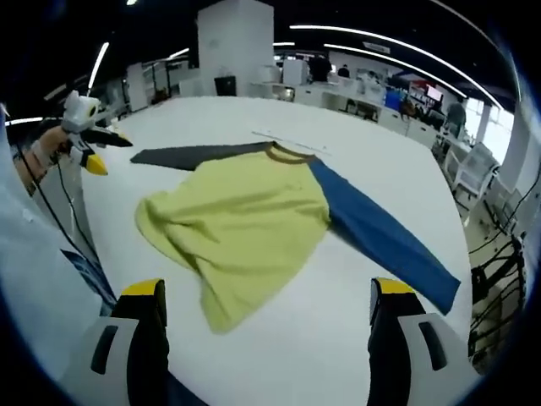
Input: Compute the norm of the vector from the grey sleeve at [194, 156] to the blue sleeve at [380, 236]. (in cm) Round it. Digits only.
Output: 48
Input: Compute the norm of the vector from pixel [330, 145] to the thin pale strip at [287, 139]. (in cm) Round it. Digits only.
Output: 14
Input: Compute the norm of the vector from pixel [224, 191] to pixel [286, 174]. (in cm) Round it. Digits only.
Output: 14
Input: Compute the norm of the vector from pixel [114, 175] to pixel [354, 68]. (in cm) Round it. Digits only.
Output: 719
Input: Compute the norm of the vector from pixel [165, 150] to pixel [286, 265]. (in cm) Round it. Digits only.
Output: 53
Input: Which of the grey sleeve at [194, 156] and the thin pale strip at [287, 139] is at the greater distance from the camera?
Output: thin pale strip
